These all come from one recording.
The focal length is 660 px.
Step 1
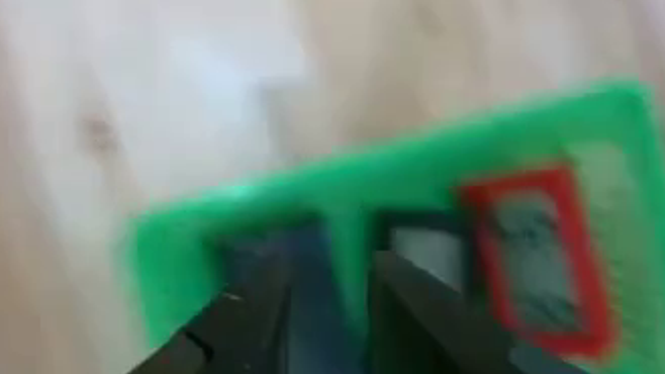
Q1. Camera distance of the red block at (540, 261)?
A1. 0.219 metres

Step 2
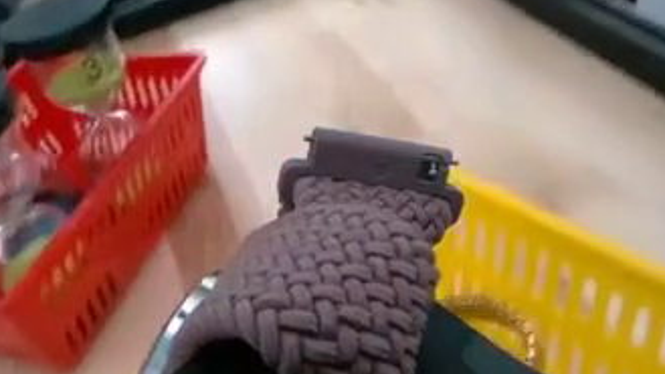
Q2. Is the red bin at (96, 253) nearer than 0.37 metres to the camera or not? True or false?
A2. true

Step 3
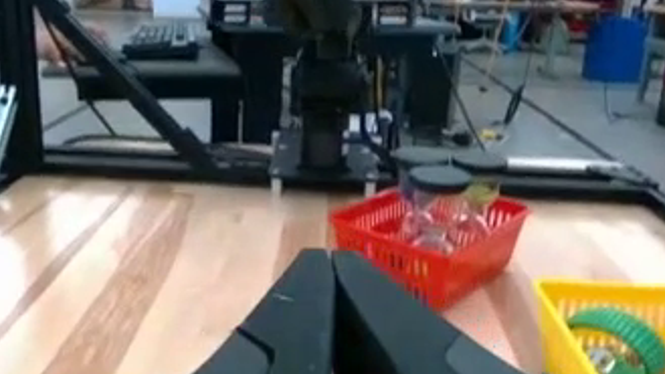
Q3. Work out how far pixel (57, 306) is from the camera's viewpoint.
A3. 0.485 metres

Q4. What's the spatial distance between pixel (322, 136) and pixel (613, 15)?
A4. 5.197 metres

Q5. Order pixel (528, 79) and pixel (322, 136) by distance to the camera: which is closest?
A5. pixel (322, 136)

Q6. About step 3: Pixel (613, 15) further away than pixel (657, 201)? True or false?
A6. true

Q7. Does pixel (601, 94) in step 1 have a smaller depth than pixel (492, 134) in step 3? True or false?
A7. true

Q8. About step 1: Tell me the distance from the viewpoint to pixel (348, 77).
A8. 0.224 metres

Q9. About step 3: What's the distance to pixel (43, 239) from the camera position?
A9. 0.594 metres

